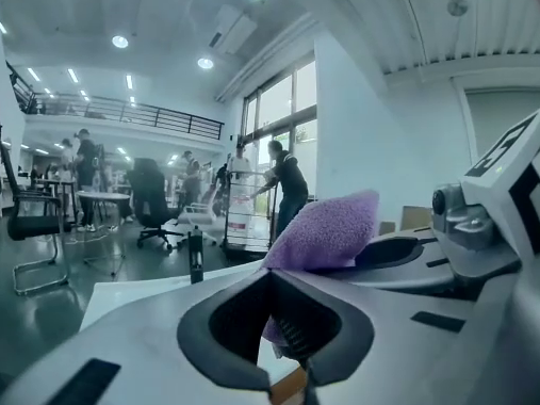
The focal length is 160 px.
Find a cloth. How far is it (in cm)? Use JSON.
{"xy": [325, 230], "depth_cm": 9.4}
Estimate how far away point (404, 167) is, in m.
1.744
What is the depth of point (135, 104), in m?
3.965
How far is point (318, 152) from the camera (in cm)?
279.7
